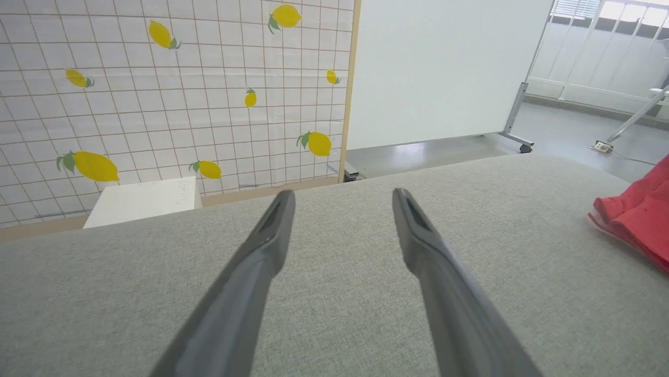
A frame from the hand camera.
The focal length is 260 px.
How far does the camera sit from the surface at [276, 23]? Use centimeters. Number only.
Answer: 62.5
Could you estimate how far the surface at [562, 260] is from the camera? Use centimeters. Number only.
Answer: 22.9
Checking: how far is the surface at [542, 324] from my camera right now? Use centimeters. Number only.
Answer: 17.2
